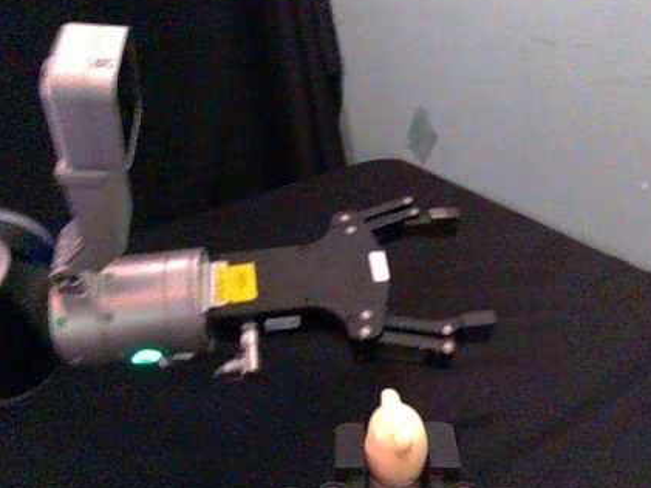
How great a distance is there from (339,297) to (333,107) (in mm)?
674

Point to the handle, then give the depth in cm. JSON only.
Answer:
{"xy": [395, 453], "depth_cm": 14.1}

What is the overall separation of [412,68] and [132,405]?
50.8cm

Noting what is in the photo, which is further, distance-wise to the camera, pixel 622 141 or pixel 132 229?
pixel 132 229

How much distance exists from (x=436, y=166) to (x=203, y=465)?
49.5 cm

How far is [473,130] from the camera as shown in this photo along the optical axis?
67.9 centimetres

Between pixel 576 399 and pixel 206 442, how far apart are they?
0.826 ft

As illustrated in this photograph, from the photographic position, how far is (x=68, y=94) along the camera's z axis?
0.680ft

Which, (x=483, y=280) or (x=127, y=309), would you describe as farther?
(x=483, y=280)

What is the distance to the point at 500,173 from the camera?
2.169 ft

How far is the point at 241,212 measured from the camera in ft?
2.54

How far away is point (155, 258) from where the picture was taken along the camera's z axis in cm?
32.1

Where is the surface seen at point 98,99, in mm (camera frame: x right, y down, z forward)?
(-76, -48, 209)

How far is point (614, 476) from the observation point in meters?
0.34

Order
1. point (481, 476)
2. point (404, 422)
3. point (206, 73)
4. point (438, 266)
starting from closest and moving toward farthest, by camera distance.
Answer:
point (404, 422) < point (481, 476) < point (438, 266) < point (206, 73)

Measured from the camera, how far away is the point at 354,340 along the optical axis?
0.30m

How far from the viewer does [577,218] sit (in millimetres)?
576

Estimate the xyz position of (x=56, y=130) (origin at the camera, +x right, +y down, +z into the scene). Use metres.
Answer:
(-0.093, -0.040, 0.218)
